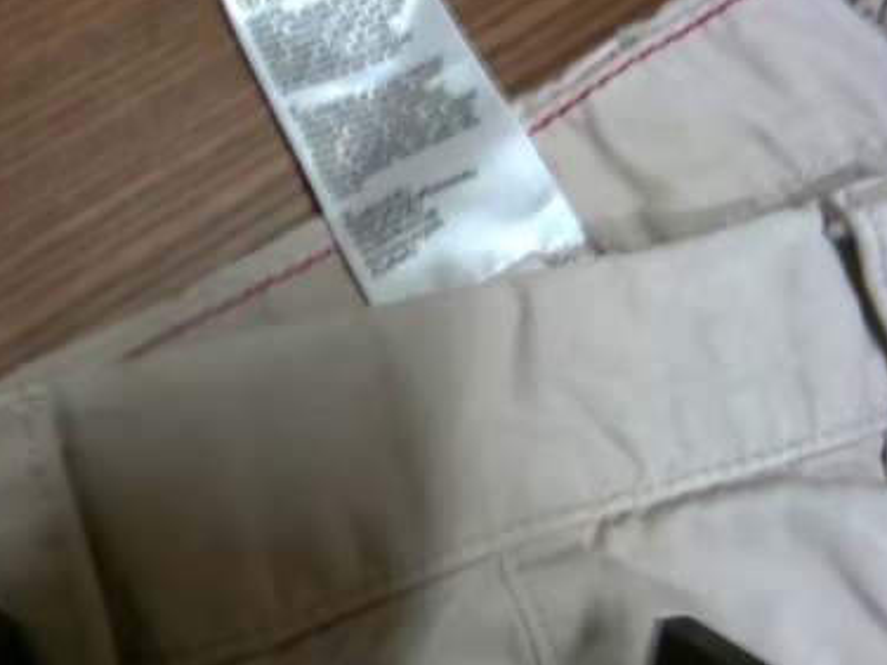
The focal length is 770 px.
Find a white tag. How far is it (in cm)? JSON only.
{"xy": [447, 208], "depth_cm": 13.0}
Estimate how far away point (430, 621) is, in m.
0.111
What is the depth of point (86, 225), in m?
0.129
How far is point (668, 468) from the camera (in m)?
0.118
